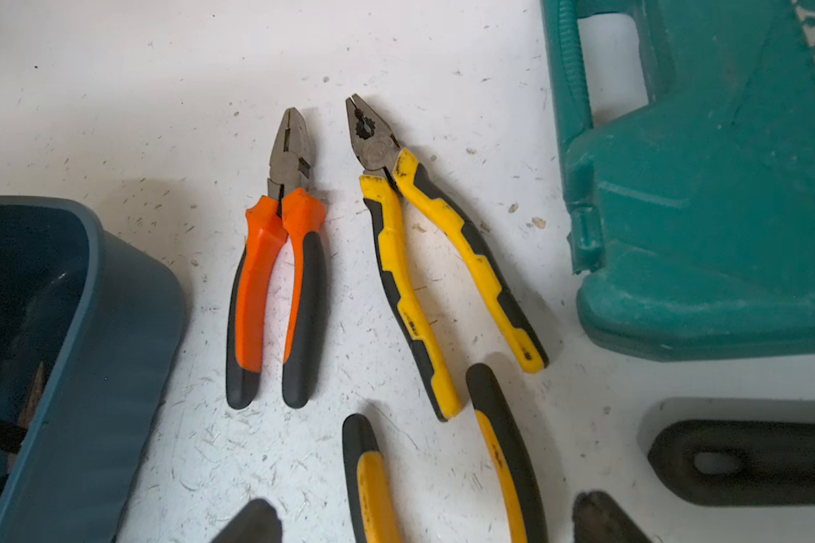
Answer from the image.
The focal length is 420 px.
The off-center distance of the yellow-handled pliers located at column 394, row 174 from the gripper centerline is 0.02 meters left.
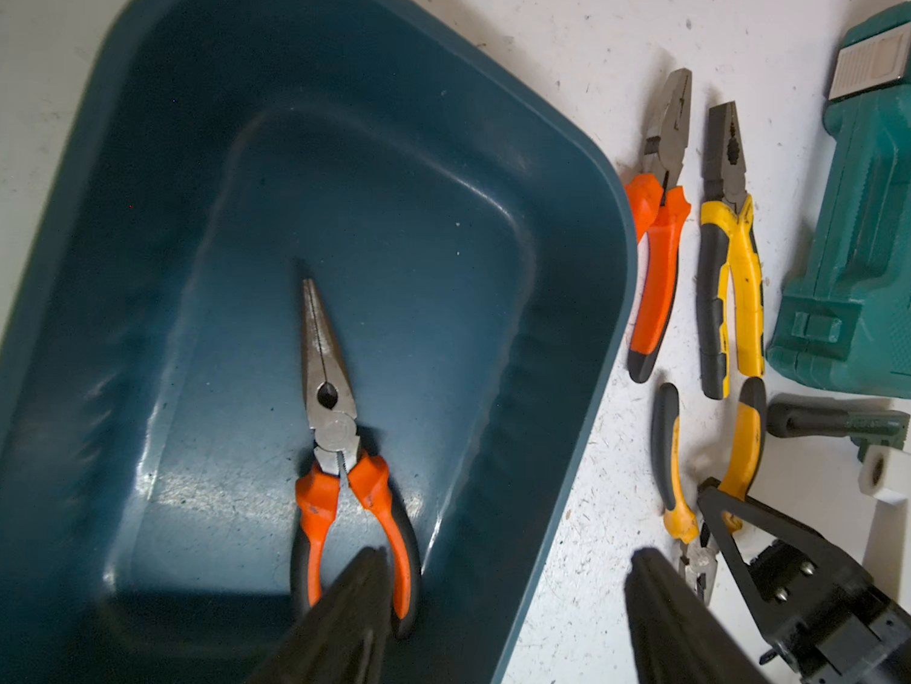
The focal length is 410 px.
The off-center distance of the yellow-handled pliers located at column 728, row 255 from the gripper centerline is 0.14 meters right.
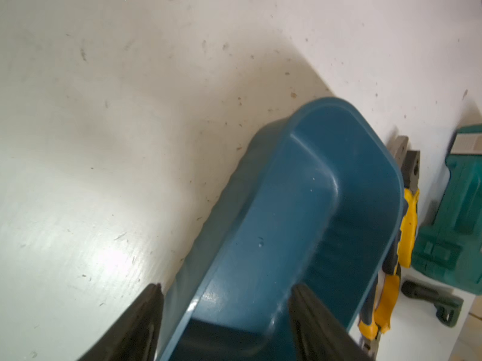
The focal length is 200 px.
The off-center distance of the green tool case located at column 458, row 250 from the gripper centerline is 0.34 meters right.
